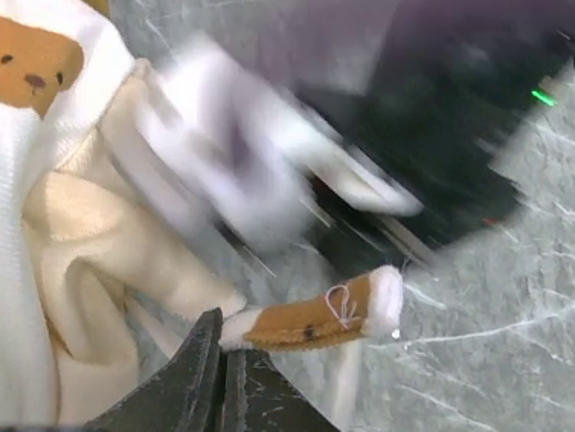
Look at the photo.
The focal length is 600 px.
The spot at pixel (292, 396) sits 92 mm from the camera.
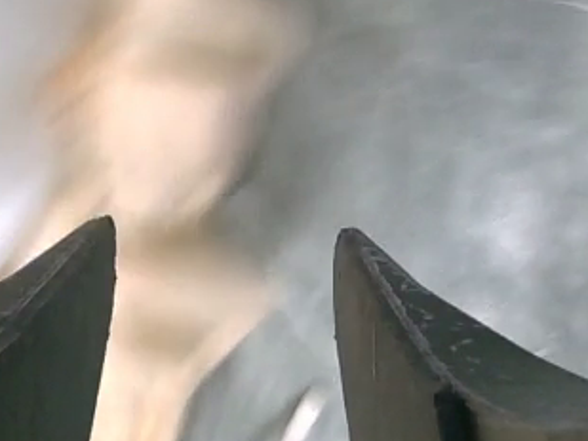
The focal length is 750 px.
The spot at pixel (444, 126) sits 319 mm from the camera.
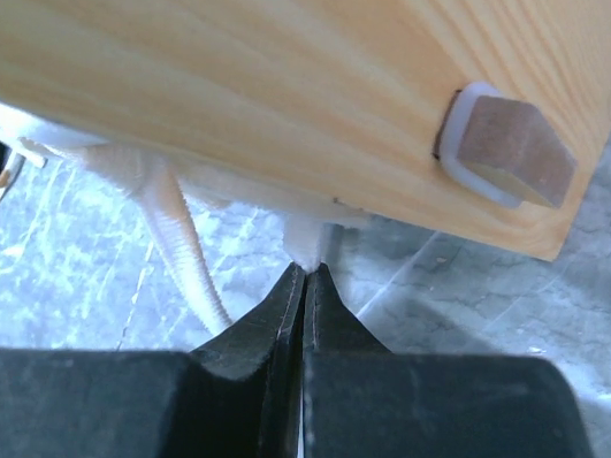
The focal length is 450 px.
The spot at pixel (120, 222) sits 302 mm from the camera.
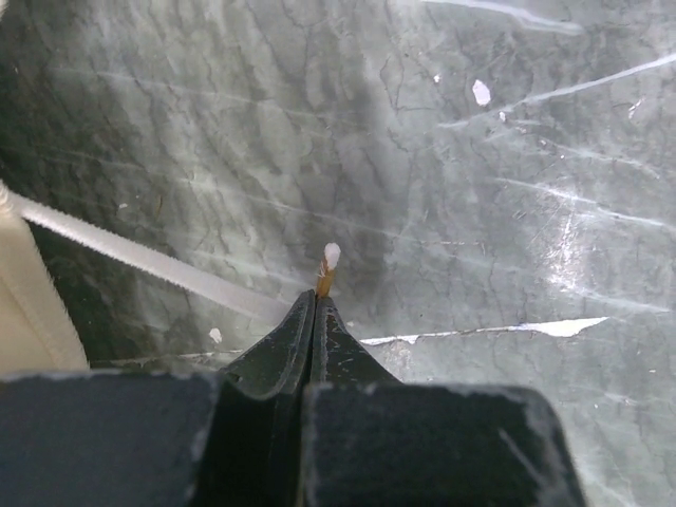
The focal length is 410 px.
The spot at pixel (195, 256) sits 175 mm from the camera.
